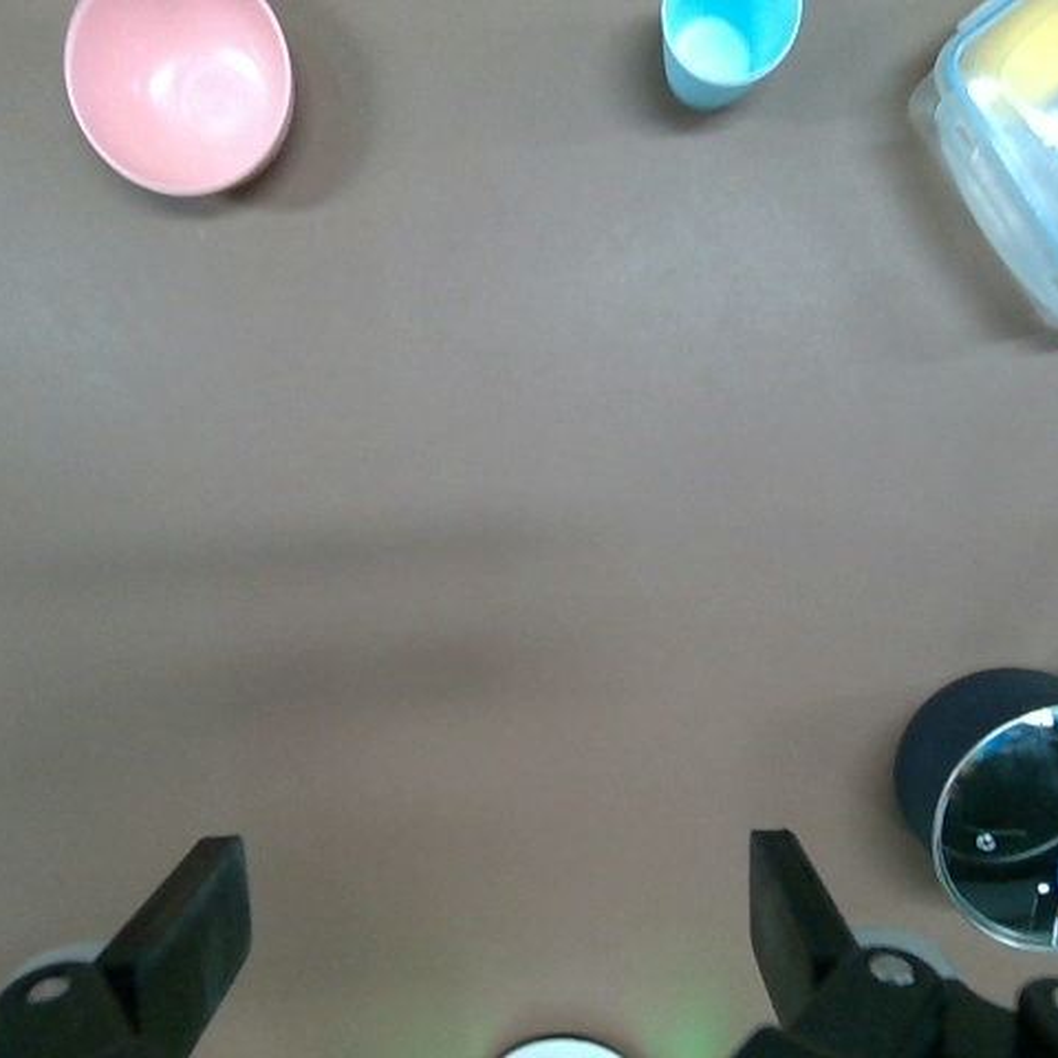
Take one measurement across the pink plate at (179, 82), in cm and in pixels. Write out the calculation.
Actual size ≈ 13.2 cm
Edges: (71, 98), (292, 98)
Apparent size = 292 - 71 = 221 px
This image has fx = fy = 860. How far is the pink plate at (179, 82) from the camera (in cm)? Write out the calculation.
Depth = focal length · actual size / apparent size = 860 · 13.2 / 221 = 51.4 cm
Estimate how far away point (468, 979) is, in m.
0.664
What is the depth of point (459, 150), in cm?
55.6
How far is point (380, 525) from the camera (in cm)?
59.9
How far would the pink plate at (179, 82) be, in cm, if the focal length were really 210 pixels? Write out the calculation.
Depth = focal length · actual size / apparent size = 210 · 13.2 / 221 = 12.5 cm
